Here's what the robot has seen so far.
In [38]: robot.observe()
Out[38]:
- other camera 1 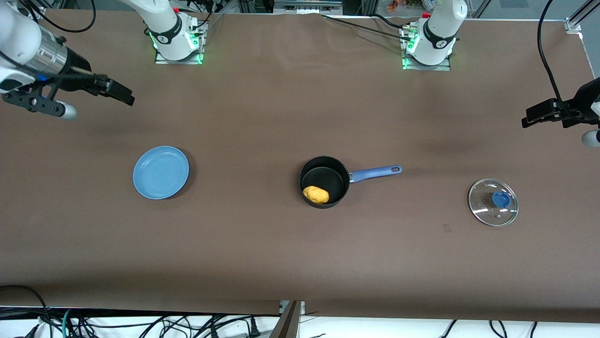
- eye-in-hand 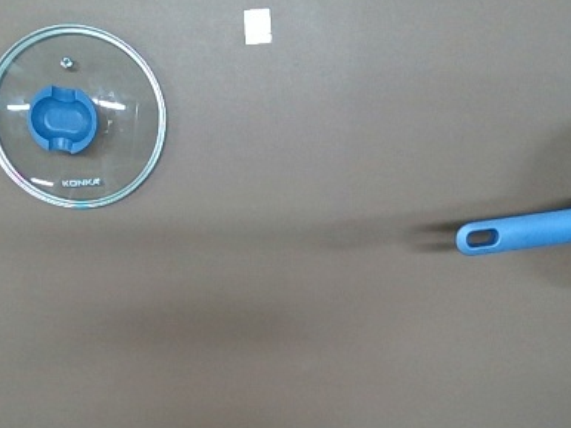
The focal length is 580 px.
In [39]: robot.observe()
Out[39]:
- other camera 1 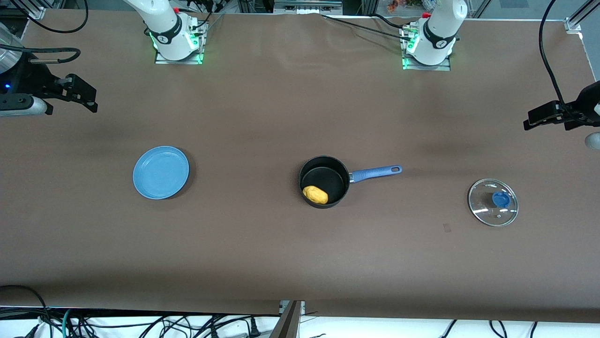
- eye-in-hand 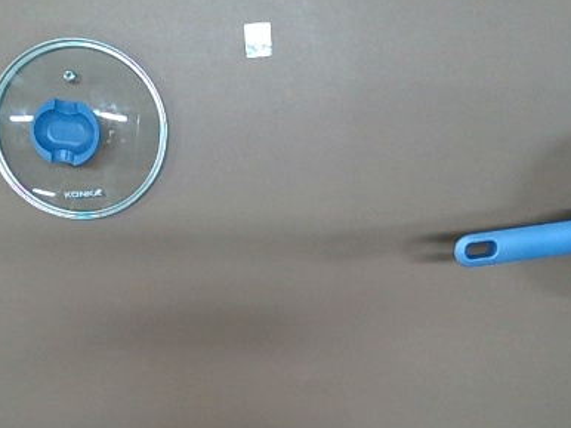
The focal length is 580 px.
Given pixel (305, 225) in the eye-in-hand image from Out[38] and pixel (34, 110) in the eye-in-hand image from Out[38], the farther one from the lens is pixel (305, 225) in the eye-in-hand image from Out[38].
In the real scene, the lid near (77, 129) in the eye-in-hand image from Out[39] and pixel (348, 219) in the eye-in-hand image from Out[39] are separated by 279 mm, point to point.
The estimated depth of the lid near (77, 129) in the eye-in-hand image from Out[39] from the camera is 505 mm.
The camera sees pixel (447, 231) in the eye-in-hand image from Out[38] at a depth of 609 mm.
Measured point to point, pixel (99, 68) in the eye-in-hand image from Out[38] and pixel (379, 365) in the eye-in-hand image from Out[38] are 420 mm apart.
